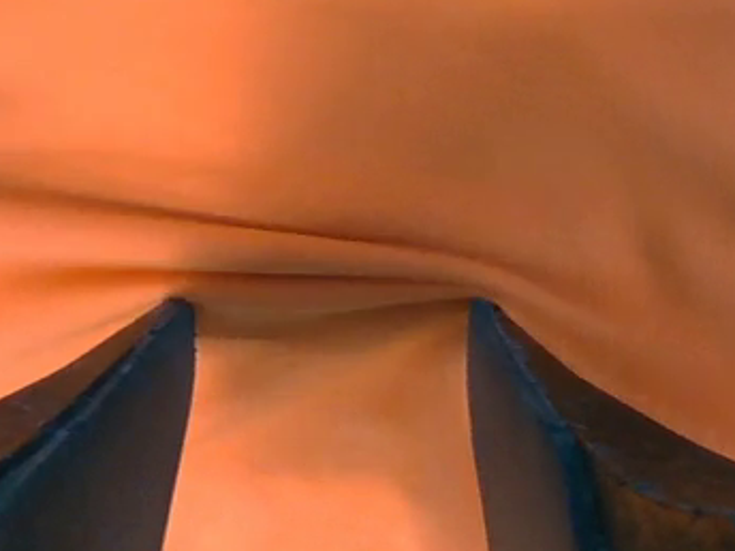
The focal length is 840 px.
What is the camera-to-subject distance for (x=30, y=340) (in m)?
0.153

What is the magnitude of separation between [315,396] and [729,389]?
0.073 m

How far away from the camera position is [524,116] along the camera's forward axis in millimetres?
132

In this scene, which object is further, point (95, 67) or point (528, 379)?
point (95, 67)

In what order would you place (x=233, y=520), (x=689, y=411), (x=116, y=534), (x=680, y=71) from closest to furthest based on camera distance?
(x=116, y=534), (x=680, y=71), (x=689, y=411), (x=233, y=520)

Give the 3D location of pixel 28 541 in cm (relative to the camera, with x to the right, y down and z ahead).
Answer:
(-3.1, 2.5, 7.9)

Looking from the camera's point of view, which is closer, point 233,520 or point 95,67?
point 95,67

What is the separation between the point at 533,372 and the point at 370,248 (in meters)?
0.042

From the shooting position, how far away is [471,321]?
5.74 inches

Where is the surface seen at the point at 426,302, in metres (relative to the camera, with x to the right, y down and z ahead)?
(0.010, 0.004, 0.146)

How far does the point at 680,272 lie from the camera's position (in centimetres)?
13.9

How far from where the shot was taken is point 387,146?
0.442 ft

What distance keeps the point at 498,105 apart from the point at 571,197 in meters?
0.019

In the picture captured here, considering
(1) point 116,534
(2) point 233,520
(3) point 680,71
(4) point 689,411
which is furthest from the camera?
(2) point 233,520

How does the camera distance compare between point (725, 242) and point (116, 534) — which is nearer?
point (116, 534)

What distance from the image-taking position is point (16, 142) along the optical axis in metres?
0.137

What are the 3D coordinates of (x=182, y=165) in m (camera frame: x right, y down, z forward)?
(-0.031, -0.018, 0.138)

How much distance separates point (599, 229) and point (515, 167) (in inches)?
0.68

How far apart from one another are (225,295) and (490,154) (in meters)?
0.051

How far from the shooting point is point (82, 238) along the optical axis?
143 millimetres

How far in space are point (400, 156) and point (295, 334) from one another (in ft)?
0.124

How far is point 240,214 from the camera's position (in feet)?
0.461

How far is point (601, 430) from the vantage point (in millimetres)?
90
